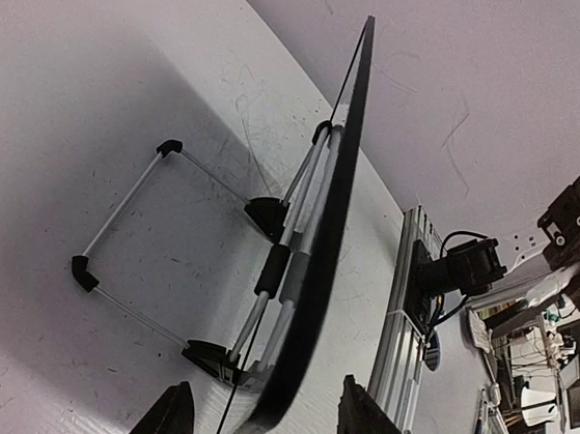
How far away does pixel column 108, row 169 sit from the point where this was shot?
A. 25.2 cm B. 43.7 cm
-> A
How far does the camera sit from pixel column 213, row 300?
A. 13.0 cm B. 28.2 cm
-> B
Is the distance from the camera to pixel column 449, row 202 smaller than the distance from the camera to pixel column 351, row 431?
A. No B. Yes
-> A
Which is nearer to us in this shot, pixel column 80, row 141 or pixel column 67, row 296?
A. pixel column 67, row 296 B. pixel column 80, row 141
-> A
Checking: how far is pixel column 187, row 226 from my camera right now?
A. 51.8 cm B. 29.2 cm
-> B
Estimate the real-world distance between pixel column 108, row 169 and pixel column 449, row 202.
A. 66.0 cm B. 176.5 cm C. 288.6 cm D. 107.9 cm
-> A
